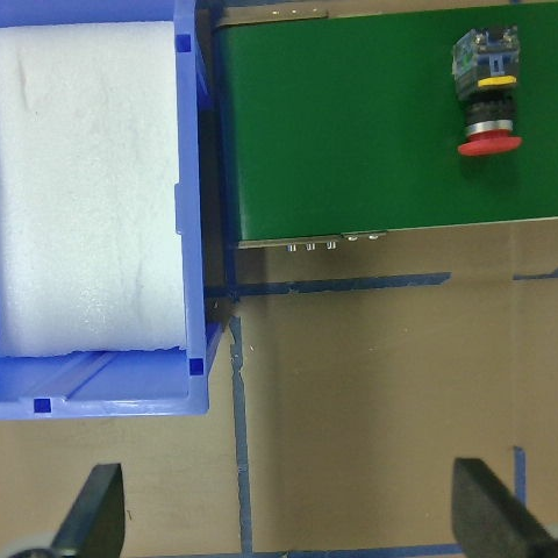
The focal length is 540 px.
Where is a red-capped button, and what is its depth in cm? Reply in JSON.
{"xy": [486, 94], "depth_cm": 35.7}
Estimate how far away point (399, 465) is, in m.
0.46
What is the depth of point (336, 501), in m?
0.46
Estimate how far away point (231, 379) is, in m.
0.46
